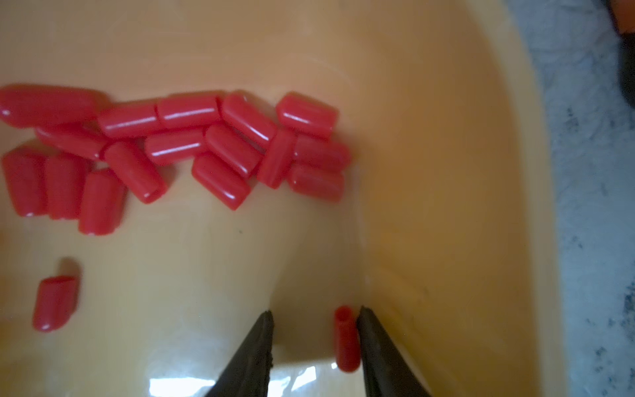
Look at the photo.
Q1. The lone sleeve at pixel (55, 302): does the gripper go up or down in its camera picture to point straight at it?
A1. up

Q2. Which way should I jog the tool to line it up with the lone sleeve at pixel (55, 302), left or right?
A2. left

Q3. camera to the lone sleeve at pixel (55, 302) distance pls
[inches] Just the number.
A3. 3.2

